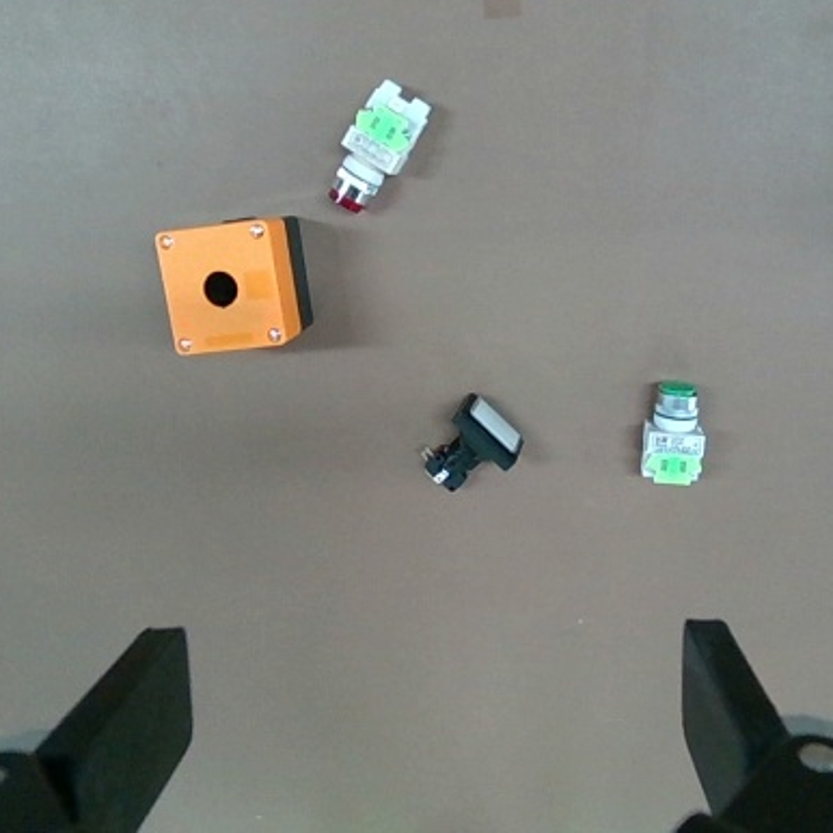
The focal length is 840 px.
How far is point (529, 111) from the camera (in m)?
0.538
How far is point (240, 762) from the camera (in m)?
0.642
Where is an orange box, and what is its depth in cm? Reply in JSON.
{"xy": [236, 283], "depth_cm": 49.9}
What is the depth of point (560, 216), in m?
0.549
